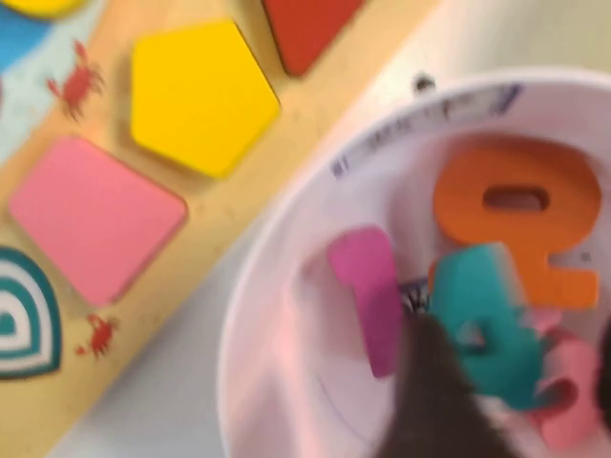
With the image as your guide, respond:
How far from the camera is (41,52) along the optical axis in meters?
0.141

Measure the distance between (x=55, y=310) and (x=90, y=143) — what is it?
45mm

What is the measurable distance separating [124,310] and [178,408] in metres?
0.030

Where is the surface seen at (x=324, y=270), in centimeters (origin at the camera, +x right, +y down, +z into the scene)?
(0.6, 0.9, 14.9)

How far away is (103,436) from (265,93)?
10.0 cm

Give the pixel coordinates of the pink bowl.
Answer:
(287, 248)

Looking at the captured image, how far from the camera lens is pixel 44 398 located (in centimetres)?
15.5

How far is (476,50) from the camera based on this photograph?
14.3 cm

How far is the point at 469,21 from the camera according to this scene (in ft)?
0.467

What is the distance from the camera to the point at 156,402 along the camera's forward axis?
15.7 centimetres

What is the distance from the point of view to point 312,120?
145 mm

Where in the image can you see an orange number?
(516, 210)

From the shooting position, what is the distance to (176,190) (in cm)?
14.7

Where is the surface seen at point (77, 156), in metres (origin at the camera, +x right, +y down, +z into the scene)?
(-0.054, -0.020, 0.142)

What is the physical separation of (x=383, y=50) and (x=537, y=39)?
0.124 ft

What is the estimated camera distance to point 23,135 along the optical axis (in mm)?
144
